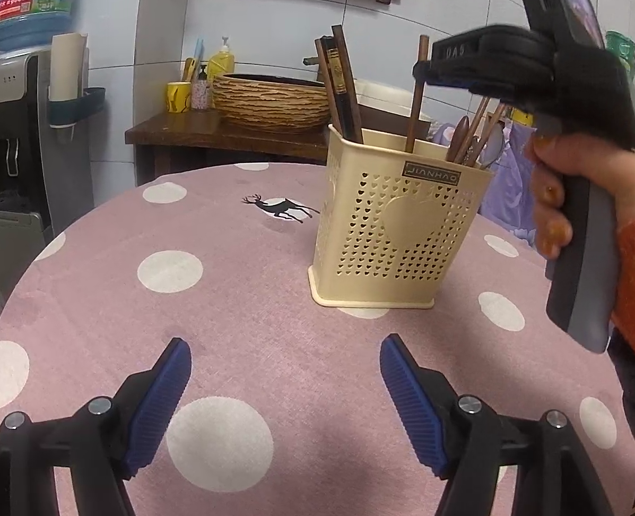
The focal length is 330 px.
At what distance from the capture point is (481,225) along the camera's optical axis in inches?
21.97

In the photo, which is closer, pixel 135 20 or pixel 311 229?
pixel 311 229

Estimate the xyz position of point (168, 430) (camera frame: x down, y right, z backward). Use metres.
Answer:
(0.113, -0.093, -0.173)

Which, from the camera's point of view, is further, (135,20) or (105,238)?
(135,20)

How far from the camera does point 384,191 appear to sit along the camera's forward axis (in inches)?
9.52

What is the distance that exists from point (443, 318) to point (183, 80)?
3.781ft

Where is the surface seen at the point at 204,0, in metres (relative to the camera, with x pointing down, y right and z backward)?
(-0.959, -0.390, -0.871)

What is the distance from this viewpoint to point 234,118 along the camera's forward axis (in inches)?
32.18

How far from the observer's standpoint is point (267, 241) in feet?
1.247

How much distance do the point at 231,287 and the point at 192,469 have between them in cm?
17.6

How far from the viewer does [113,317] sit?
0.778 ft

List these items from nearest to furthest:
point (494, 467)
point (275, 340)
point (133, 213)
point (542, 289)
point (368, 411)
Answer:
point (494, 467), point (368, 411), point (275, 340), point (133, 213), point (542, 289)

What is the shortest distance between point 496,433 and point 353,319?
235 mm

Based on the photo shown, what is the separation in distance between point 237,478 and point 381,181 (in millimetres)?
225

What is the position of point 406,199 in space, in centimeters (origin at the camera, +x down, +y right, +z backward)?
(-4.6, 7.1, -24.8)

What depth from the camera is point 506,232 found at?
562mm

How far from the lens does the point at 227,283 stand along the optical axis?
30.7 centimetres

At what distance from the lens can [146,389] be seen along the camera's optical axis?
77 millimetres

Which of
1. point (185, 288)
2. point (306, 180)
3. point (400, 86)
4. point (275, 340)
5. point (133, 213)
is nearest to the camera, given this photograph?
point (275, 340)

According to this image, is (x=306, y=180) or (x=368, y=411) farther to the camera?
(x=306, y=180)

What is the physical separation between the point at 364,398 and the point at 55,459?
0.211 m

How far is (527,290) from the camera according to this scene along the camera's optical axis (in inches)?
15.72

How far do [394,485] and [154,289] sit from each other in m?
0.260
